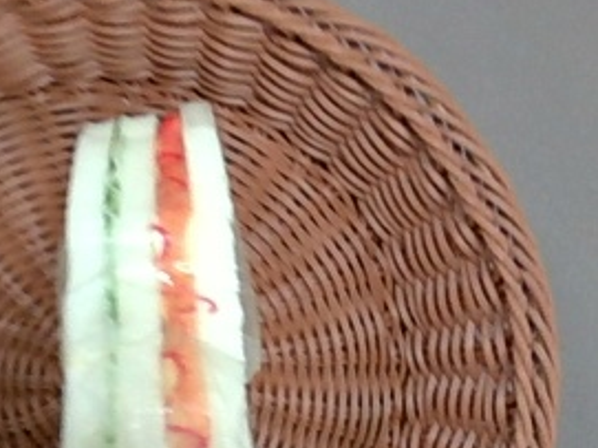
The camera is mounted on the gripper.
**Please report the distance between the lens and pixel (171,340). Report lengths in cm.**
22.3 cm

**which of pixel (365,133) and pixel (561,96) does the camera see from farther away**
pixel (561,96)

**How far is pixel (561,96) located from pixel (246,93), in cm?**
13.1 cm

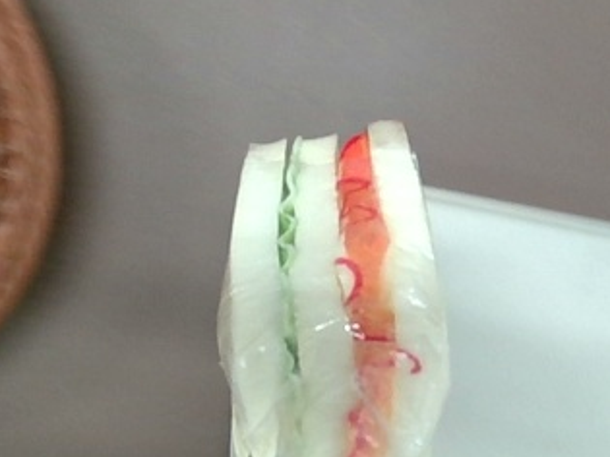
**Please report the distance between the lens and pixel (150,213). Report lengths in cm.**
45.3 cm

**which of pixel (53,330) and pixel (35,215) does the camera see from farther away**
pixel (53,330)

**How far is pixel (589,403) located from pixel (90,198), in cm?**
32.9 cm

